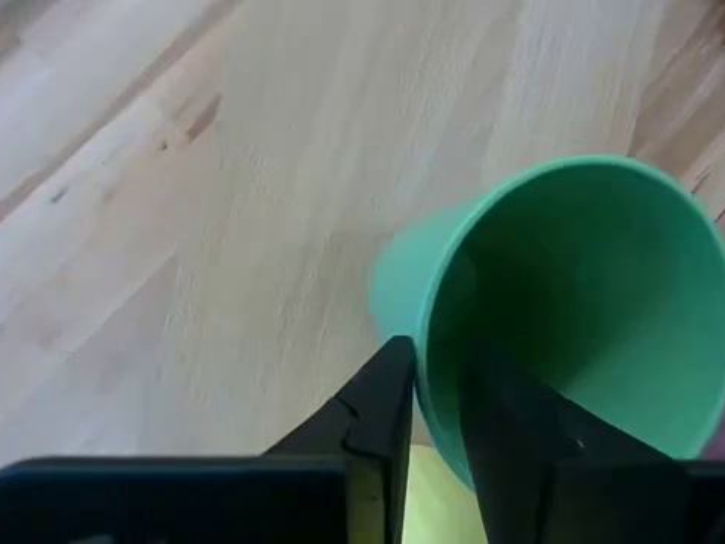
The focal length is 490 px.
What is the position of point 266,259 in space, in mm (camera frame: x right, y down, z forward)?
(-41, -6, 215)

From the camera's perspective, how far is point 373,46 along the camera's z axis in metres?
0.215

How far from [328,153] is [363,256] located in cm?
4.7

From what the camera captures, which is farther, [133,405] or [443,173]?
[133,405]

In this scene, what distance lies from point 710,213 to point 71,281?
528 mm

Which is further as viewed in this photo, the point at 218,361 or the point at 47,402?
the point at 47,402

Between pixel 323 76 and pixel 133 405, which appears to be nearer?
pixel 323 76

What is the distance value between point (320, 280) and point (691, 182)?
0.389 m

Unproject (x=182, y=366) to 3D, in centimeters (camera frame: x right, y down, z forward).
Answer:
(-7.6, 4.0, 21.3)

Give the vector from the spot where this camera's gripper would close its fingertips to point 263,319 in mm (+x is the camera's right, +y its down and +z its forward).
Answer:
(-60, 1, 107)

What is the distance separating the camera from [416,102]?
0.218 meters

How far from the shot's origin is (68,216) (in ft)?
1.090

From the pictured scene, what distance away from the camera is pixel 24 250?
1.079 ft

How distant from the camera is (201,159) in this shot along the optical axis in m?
0.344

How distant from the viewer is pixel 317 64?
8.36 inches

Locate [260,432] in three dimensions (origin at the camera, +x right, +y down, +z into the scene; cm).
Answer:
(-4.4, 7.0, 21.5)

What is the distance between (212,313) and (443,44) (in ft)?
0.515

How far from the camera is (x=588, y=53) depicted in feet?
0.763

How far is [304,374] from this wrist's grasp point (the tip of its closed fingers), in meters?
0.118

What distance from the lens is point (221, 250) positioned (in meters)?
0.213

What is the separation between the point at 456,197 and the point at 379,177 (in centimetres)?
3.7

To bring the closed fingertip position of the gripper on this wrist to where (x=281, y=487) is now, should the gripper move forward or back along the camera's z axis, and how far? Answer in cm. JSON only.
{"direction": "back", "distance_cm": 7.3}

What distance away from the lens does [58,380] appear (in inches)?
13.26

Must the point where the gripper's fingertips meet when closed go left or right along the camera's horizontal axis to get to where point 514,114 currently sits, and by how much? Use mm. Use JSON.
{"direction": "right", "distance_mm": 54}

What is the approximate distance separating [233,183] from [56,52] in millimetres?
208
